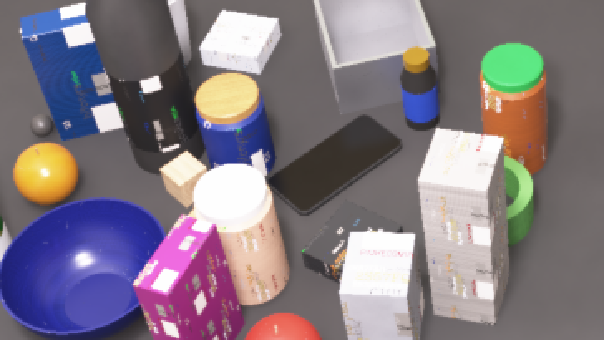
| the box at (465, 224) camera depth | 1.3 m |
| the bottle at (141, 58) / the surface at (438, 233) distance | 0.4 m |
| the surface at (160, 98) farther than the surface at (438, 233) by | 0.2 m |
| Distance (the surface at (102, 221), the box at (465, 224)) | 0.4 m |
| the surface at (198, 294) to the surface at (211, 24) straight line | 0.6 m |
